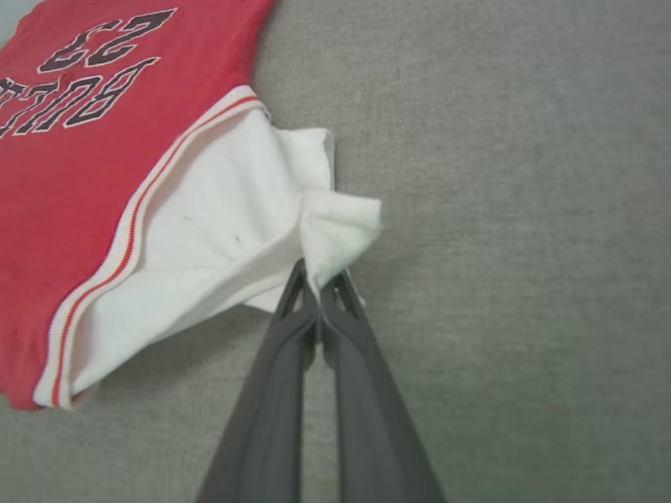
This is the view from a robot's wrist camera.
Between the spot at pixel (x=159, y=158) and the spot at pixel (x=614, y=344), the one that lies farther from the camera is the spot at pixel (x=159, y=158).
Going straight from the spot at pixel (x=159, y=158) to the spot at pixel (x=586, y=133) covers 0.184 meters.
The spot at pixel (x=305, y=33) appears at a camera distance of 0.200 meters.
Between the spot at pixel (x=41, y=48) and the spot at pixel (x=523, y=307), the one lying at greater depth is the spot at pixel (x=41, y=48).
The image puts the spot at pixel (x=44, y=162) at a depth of 0.180 meters.
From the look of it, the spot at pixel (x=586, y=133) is 0.137 meters from the camera.
